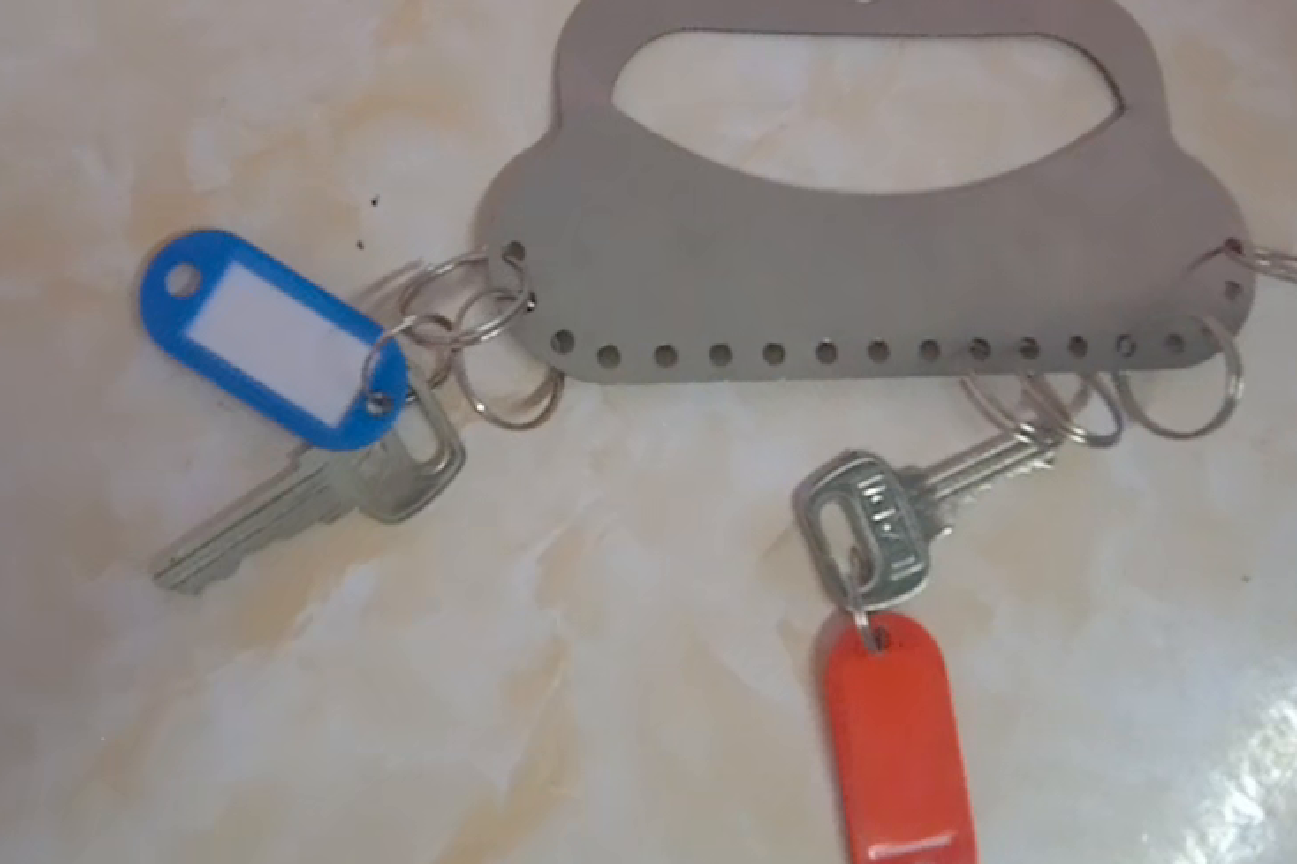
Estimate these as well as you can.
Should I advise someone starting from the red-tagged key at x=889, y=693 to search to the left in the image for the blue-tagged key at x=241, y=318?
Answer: Yes
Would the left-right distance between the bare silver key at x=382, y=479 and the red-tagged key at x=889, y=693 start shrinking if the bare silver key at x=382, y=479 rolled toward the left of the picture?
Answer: No
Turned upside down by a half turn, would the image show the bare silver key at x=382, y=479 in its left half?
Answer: No
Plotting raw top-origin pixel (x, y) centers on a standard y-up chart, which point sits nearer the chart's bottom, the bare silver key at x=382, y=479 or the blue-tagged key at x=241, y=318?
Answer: The blue-tagged key
